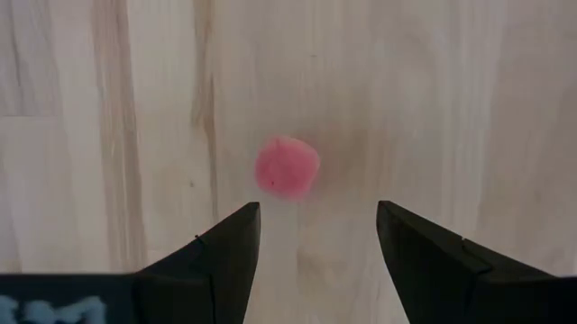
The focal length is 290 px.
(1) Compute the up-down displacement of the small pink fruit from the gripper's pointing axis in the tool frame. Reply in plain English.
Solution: According to the wrist camera, the small pink fruit sits relative to the claw's center line at 3 mm up.
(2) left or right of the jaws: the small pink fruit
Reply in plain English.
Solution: Relative to the end effector, the small pink fruit falls on the left.
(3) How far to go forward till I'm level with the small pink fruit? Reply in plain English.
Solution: The along-axis distance from the fingertips to the small pink fruit works out to 39 mm.
